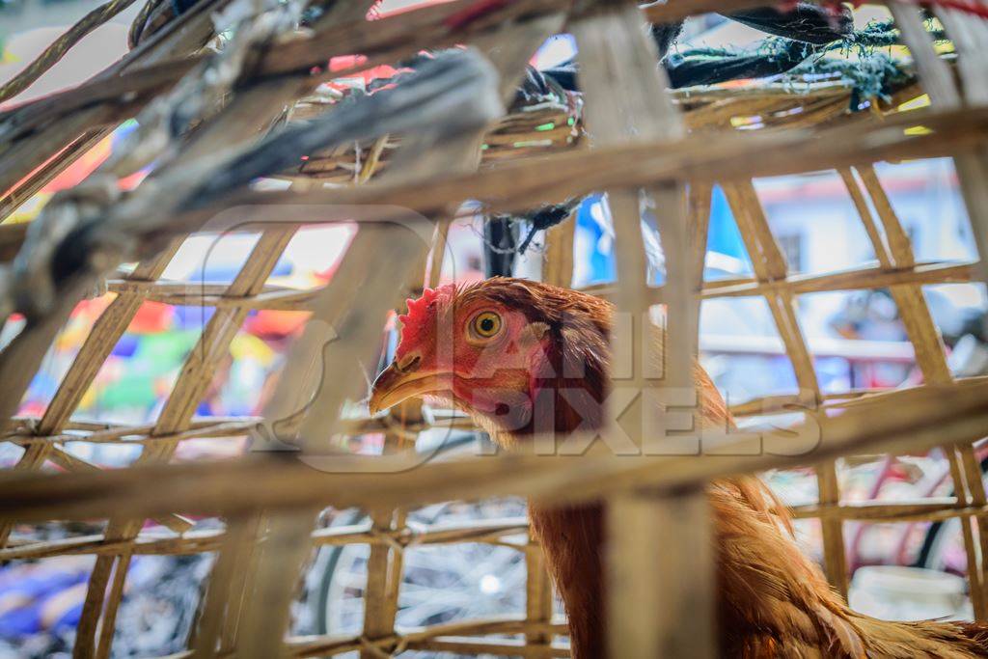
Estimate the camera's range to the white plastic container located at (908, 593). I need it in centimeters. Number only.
196.0
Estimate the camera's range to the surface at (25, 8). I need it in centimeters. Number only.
140.2
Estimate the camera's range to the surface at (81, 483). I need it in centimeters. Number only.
45.1
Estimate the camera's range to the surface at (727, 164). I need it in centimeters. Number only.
50.9
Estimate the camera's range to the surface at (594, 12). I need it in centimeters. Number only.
58.7
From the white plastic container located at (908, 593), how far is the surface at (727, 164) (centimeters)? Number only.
179.5
